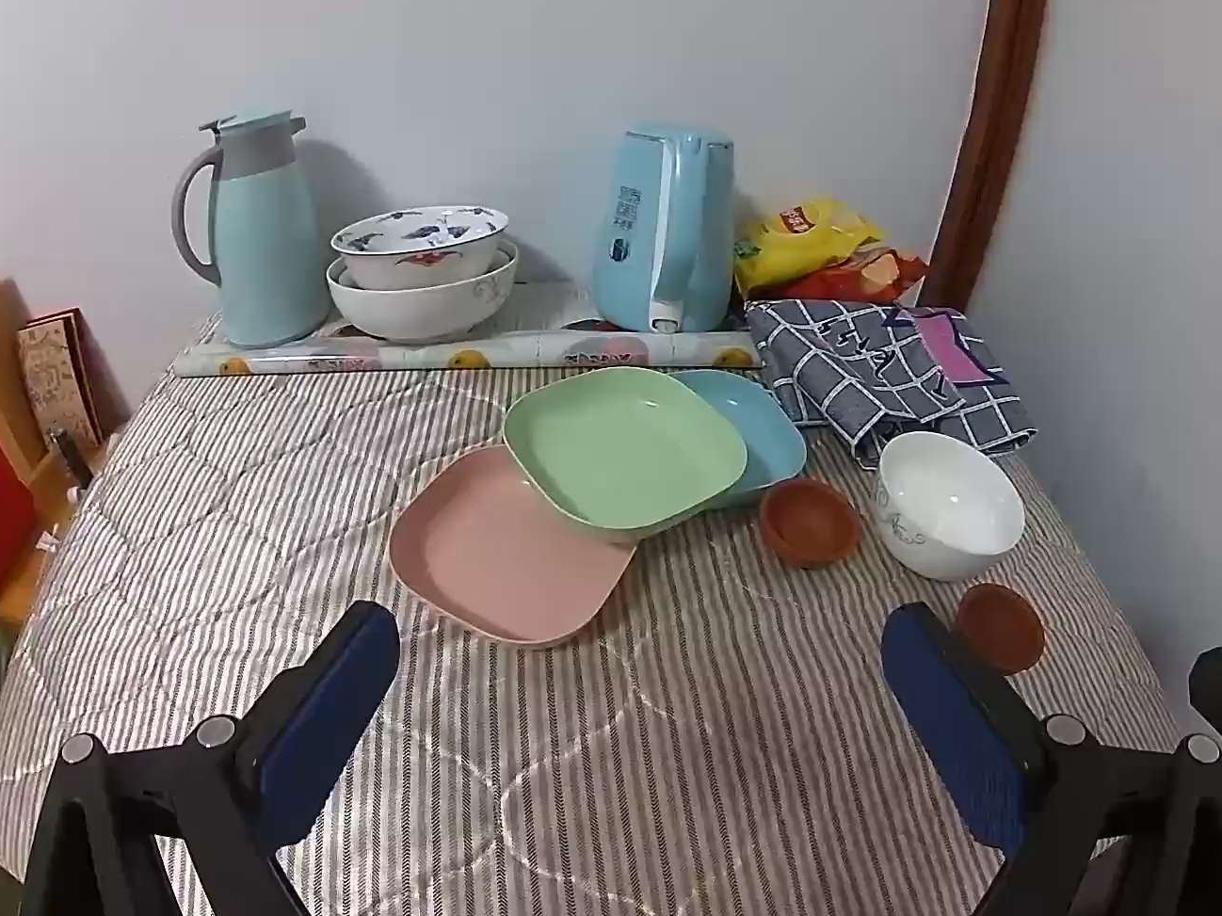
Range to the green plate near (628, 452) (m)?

Roughly 0.402 m.

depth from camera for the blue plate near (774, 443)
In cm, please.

Roughly 45.3 cm.

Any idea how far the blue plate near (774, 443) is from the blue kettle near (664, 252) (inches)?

Roughly 7.2 in.

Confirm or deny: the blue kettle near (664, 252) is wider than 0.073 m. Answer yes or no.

Yes.

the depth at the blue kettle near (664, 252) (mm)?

Roughly 469 mm.

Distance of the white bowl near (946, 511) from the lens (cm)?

Roughly 41.0 cm.

